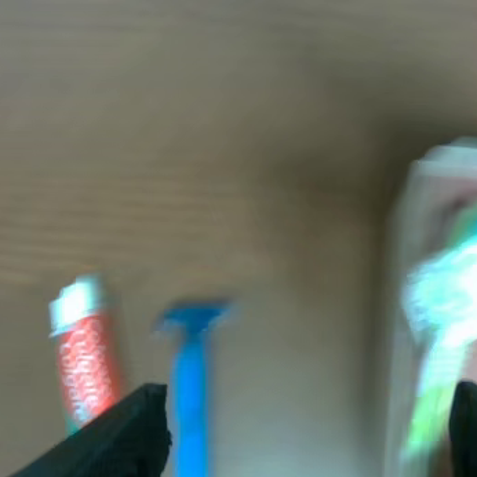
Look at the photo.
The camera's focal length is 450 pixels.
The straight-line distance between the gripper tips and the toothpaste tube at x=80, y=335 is 8.6 inches.
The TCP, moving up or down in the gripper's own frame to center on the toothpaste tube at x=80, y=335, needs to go 3.7 inches down.
